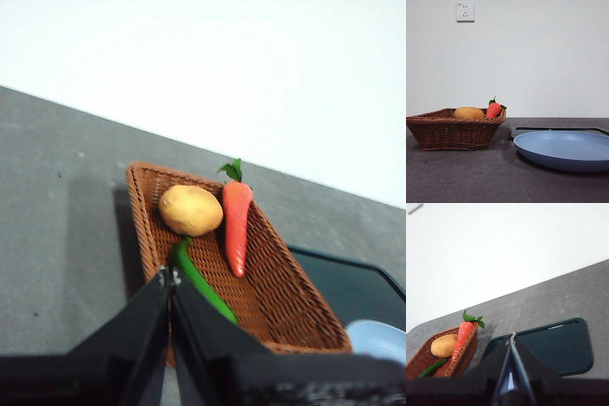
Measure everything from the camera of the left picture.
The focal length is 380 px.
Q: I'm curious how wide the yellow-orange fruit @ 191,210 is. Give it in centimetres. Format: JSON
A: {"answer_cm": 8.1}
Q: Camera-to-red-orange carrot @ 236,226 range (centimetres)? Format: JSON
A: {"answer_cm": 48.0}
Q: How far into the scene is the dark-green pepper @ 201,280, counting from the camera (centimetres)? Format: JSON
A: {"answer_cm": 37.9}
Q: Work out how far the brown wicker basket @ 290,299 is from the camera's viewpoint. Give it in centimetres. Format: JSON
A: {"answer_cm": 40.8}
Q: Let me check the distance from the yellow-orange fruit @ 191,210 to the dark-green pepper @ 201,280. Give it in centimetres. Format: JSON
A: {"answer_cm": 10.1}
